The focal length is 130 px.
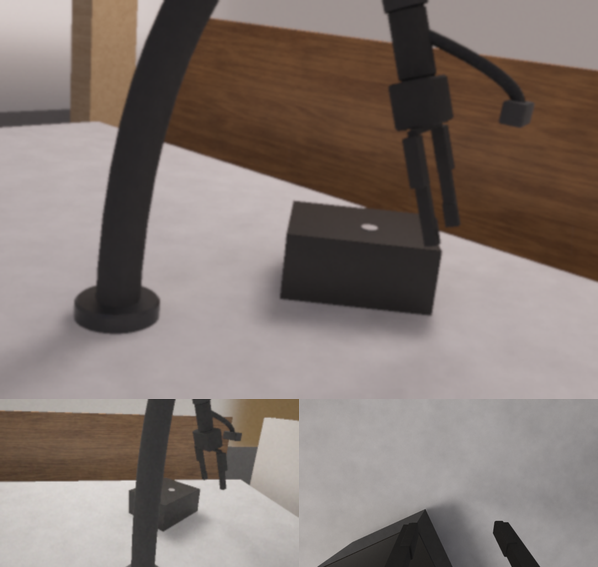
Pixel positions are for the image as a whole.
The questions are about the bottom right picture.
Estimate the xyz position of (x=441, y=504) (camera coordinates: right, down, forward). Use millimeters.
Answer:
(-14, 40, 245)

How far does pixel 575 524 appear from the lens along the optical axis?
253 mm

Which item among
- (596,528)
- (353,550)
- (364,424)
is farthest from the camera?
(596,528)

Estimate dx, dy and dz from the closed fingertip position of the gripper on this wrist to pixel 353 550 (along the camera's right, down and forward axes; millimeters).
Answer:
(-138, 47, 50)

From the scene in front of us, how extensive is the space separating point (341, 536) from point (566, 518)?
0.43 meters

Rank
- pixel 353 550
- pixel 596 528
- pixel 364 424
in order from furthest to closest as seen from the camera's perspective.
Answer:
pixel 596 528 → pixel 364 424 → pixel 353 550

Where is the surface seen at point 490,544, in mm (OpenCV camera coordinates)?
(81, 118, 251)

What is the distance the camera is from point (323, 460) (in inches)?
9.28

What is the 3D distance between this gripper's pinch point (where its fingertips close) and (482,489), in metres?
0.13

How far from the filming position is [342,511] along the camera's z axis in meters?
0.24

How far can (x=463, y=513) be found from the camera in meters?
0.25

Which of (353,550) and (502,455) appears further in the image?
(502,455)

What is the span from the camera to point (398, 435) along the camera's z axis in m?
0.24

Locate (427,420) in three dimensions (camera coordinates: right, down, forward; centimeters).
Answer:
(-3.9, -11.3, 23.7)

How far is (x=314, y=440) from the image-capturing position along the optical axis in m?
0.23

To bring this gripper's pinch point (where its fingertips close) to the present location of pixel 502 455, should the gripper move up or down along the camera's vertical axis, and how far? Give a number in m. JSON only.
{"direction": "up", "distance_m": 0.096}

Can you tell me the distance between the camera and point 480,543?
9.86 inches

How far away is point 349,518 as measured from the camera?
9.52 inches

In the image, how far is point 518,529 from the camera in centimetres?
25.1

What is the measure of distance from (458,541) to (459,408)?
248mm

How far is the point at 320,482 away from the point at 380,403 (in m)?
0.18

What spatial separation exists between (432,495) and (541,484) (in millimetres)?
208

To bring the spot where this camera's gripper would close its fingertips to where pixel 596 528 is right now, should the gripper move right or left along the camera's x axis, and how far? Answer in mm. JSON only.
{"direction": "right", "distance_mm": 282}

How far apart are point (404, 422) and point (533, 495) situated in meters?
0.28

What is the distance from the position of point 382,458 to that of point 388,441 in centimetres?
3.3

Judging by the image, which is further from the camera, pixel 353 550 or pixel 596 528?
pixel 596 528
